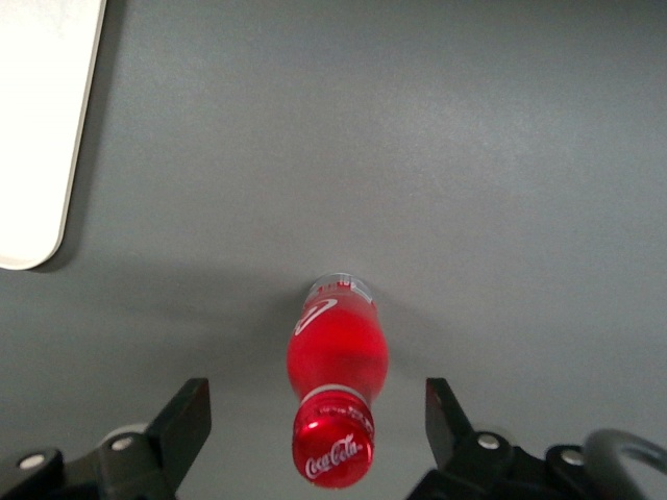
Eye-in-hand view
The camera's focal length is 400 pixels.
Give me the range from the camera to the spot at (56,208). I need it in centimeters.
29.6 cm
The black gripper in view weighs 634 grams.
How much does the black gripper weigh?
634 grams
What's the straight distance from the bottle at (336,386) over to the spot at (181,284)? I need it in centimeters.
19.7 cm
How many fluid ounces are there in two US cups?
There are 16 US fluid ounces in two US cups.
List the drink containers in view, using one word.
Bottle
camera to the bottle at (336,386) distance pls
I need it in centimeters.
15.0 cm
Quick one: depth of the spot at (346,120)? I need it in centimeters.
29.6 cm
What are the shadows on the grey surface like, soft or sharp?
Soft and blurry
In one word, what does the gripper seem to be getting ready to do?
Grasp
